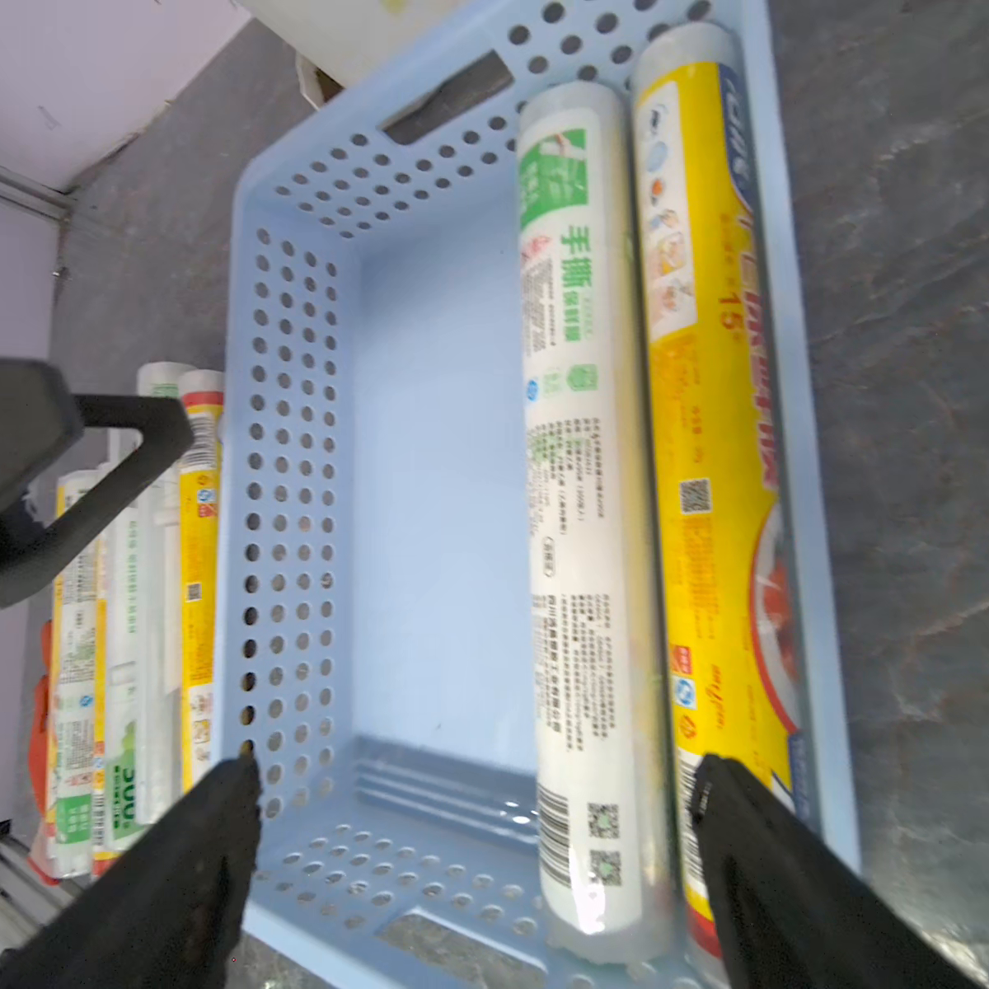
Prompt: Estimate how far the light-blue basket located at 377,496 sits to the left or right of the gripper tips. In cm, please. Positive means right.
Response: -5.6

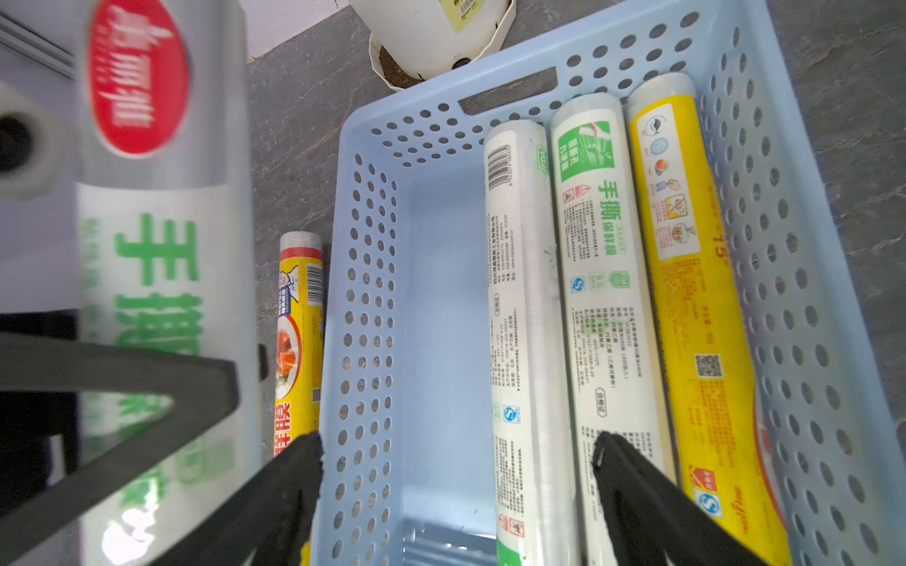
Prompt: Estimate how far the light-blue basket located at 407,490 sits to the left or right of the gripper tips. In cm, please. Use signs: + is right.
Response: -3.8

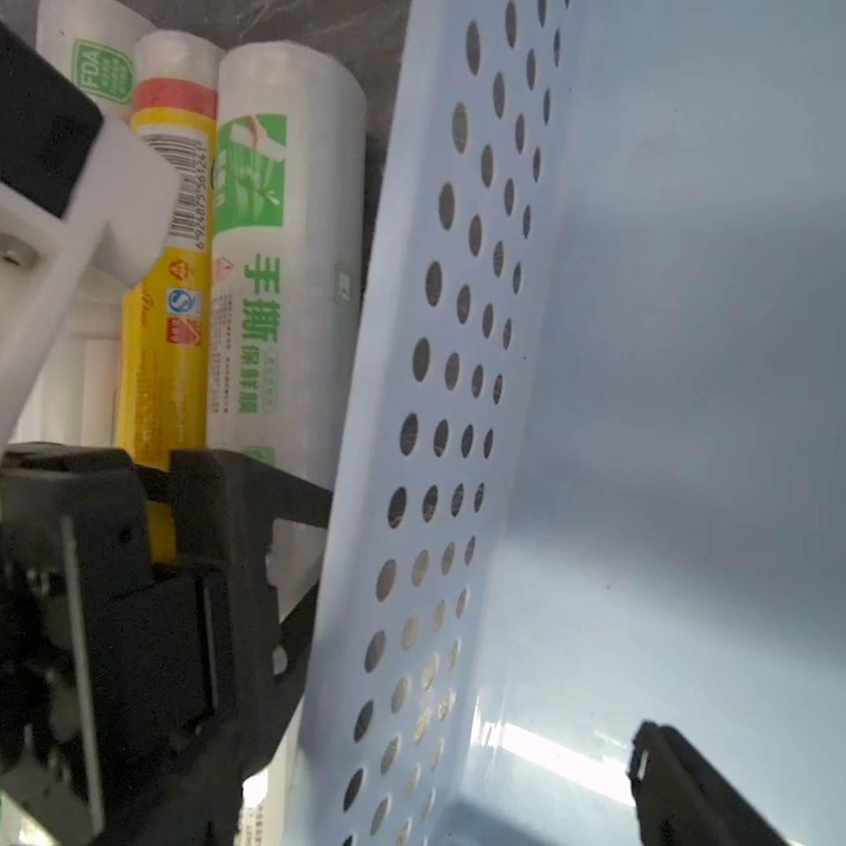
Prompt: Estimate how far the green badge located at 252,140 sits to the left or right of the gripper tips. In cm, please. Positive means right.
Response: -5.7

